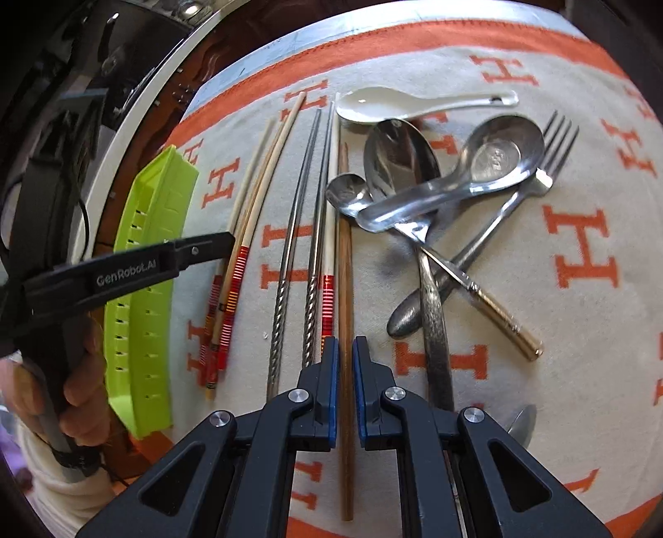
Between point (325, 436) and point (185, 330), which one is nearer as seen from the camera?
point (325, 436)

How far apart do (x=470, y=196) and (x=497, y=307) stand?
0.056m

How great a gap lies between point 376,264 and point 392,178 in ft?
0.150

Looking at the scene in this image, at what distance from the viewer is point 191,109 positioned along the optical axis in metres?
0.313

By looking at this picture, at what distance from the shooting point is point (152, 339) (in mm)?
184

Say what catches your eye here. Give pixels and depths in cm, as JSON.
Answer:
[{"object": "fork", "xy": [543, 181], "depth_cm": 9.7}, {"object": "cream red-striped chopstick", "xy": [330, 248], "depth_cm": 14.3}, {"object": "white ceramic spoon", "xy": [414, 106], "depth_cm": 12.9}, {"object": "plain brown chopstick", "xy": [345, 269], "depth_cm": 13.6}]

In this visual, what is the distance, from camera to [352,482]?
115mm

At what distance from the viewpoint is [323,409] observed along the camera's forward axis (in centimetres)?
7.3

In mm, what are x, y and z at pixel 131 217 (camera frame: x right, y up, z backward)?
(-274, 86, -235)

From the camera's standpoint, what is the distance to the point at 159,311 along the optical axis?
0.637ft

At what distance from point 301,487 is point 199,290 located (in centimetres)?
17.2

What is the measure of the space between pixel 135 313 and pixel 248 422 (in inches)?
7.19

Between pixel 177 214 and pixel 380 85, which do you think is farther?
pixel 177 214

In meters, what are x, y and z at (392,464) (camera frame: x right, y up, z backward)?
(0.026, -0.097, -0.109)

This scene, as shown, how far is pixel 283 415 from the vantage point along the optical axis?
2.68 inches

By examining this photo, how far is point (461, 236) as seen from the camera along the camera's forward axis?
0.379ft

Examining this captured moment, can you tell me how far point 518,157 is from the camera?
0.333 feet

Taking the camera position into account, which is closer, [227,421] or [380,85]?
[227,421]
